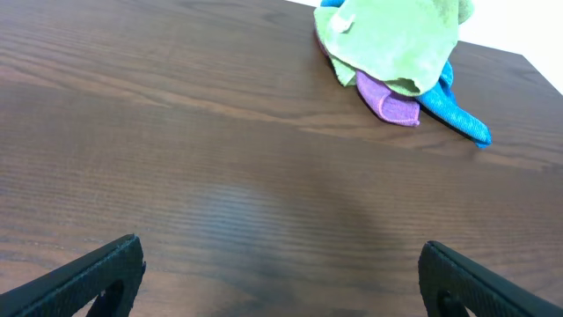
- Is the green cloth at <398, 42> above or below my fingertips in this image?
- above
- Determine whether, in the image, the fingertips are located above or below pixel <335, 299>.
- above
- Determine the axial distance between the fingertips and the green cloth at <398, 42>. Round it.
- roughly 31 cm
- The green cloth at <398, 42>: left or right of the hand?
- right
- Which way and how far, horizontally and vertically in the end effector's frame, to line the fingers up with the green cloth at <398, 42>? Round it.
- right 15 cm, up 5 cm
